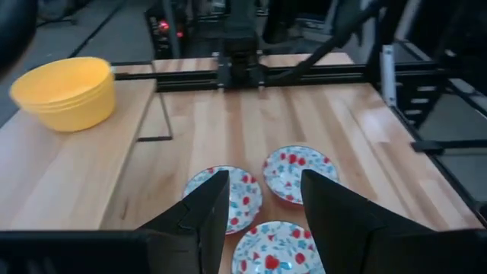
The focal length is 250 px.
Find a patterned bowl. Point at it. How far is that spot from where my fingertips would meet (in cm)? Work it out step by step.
Where the fingertips would meet: pixel (267, 182), depth ≈ 11.0 cm
Patterned bowl: pixel (294, 158), depth ≈ 44.4 cm
Ahead = object depth - fingertip depth = 44.4 - 11.0 = 33.4 cm
Right of the fingertips ≈ 7.9 cm
Down from the fingertips ≈ 1.6 cm
Total distance = √(ahead² + right² + down²) = √(33.4² + 7.9² + 1.6²) = 34.4 cm
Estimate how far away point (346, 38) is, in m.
0.584
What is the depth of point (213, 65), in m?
0.765
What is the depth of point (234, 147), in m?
0.517
